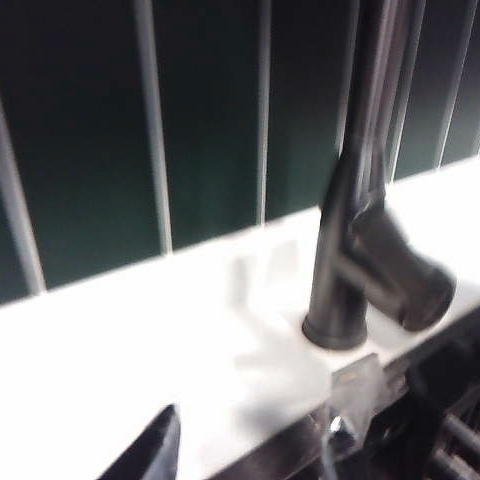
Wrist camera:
What's the left-right separation from the fingertips to the faucet at (366, 264)?
=> 49 mm to the right
How far does the arm still need to advance before the fingertips are even with the faucet at (366, 264)?
=> 154 mm
